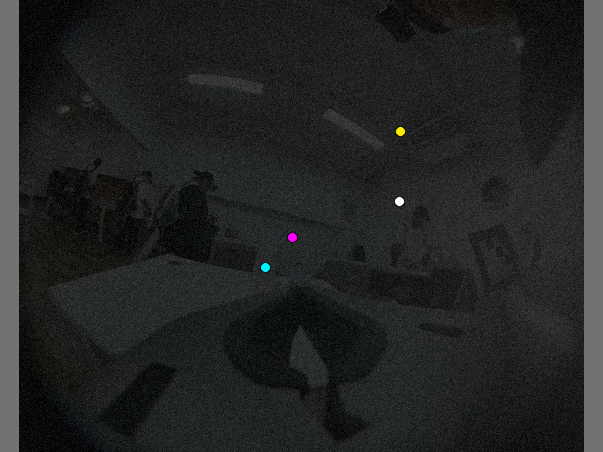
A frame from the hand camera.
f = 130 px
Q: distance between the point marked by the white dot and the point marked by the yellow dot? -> Approx. 1.58 metres
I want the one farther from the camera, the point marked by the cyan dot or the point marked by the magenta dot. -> The point marked by the magenta dot
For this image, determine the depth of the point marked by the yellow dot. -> Approx. 2.00 metres
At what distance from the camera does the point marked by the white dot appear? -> Approx. 2.73 metres
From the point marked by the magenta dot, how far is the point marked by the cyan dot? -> Approx. 2.61 metres
